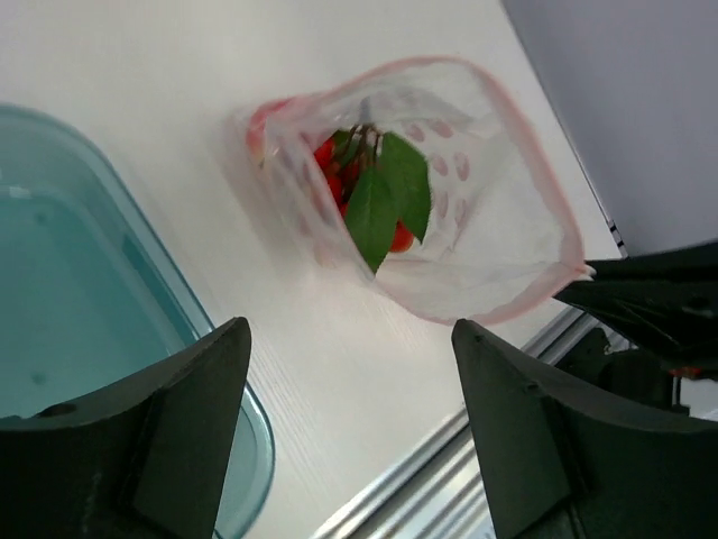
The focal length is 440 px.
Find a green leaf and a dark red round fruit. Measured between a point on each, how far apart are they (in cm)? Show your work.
Green leaf: pixel (402, 163), depth ≈ 33.4 cm
Dark red round fruit: pixel (402, 241), depth ≈ 35.3 cm
Difference across the image ≈ 5.9 cm
Depth difference = 35.3 − 33.4 = 1.9 cm
Straight-line distance = √(difference across the image² + depth difference²) = √(5.9² + 1.9²) = 6.2 cm
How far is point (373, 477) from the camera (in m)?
0.471
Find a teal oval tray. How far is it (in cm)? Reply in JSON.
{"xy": [91, 283], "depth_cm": 37.9}
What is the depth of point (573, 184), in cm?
68.8
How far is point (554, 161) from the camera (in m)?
0.676
